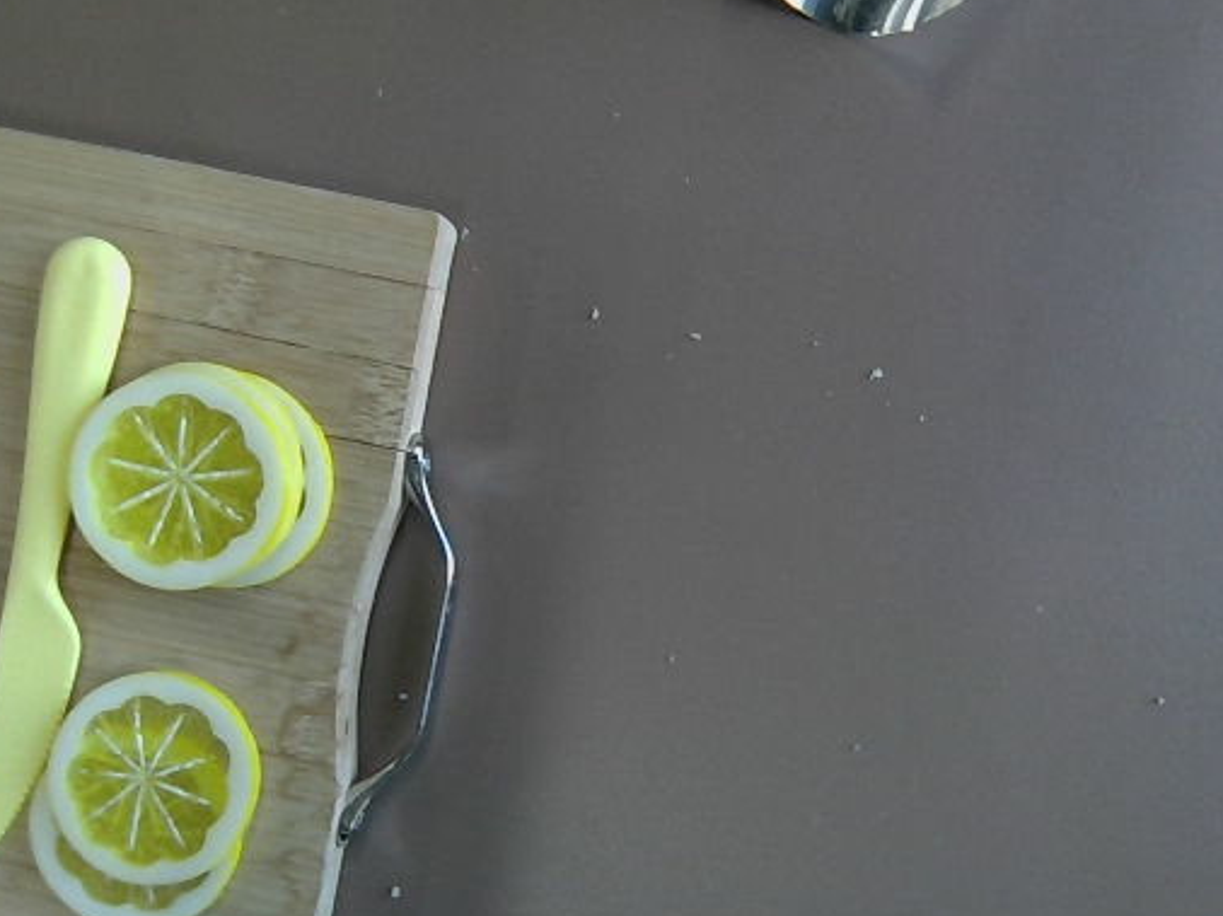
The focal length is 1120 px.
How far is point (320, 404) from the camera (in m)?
0.305
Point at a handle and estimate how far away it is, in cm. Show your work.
Position in the image: (85, 293)
Edge pixels: (39, 573), (94, 241)
Size in the image = √((94 - 39)² + (573 - 241)²) = 337 px
True size ≈ 9.1 cm
Depth = focal length · true size / size in the image = 1120 · 9.1 / 337 = 30.2 cm
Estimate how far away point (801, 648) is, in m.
0.321
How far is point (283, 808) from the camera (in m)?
0.312
